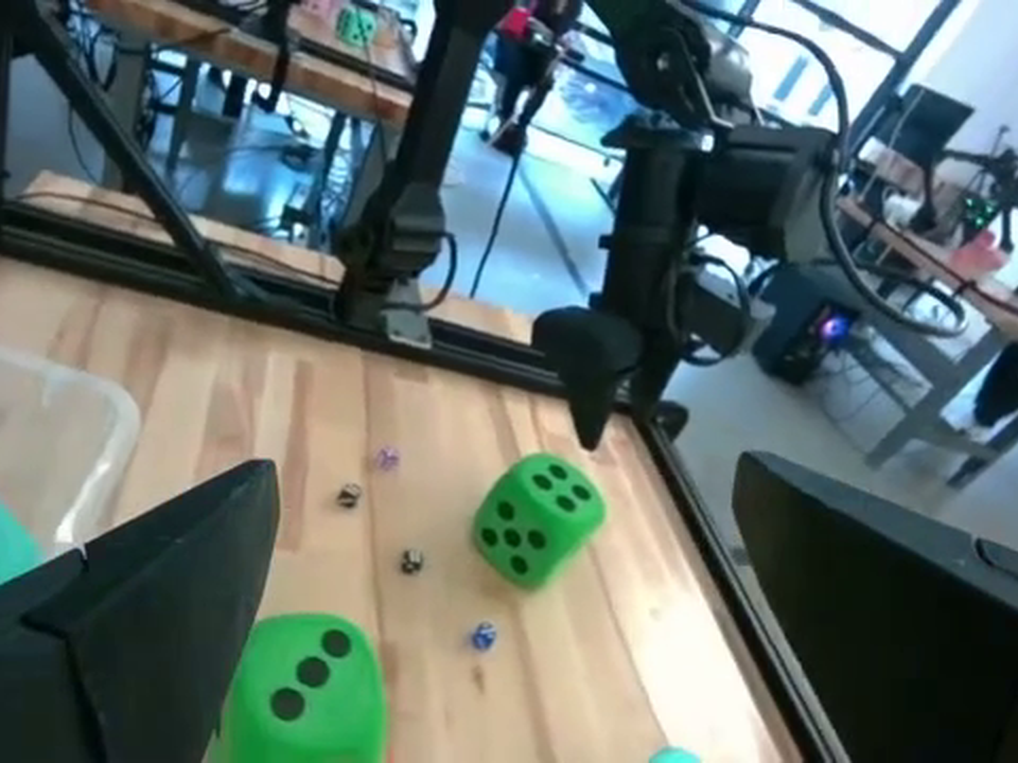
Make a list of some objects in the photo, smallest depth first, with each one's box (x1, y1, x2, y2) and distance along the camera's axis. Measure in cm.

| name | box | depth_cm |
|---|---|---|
| green foam die | [218, 613, 388, 763] | 34.7 |
| black monitor | [872, 85, 973, 165] | 375.7 |

